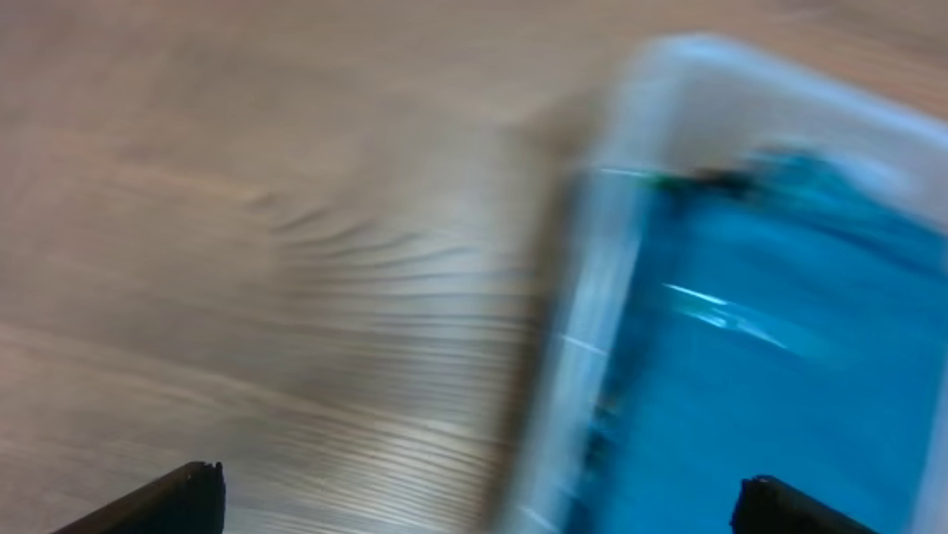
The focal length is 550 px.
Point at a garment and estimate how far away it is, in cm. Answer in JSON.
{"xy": [788, 332], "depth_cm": 26.5}
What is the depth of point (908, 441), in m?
0.279
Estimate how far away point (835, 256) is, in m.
0.257
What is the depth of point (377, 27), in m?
0.356
